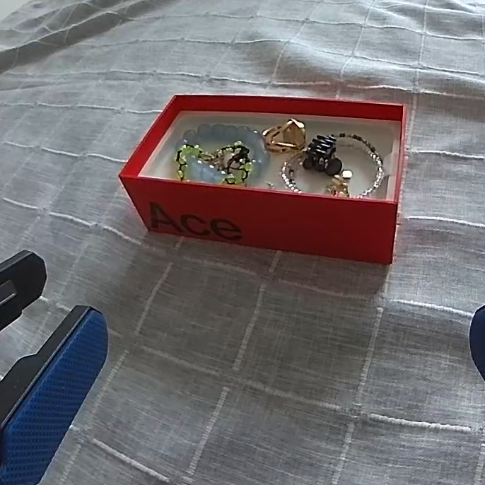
How far away does the red box seen at x=281, y=220 sit from the point where this was shot in meters?
Roughly 0.259 metres
width check, the red box seen at x=281, y=220 vs 0.079 metres: is it wider
Write 1 for yes and 0 for no.
1
What distance separates the red box seen at x=281, y=220 from the grey blanket seen at x=289, y=428 in meters?
Roughly 0.120 metres
